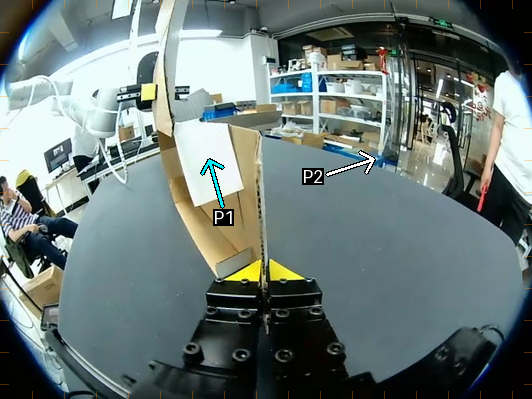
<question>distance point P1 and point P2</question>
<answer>About 227.5 centimeters, straight-line.</answer>
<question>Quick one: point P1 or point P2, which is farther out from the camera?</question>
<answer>It's point P2.</answer>
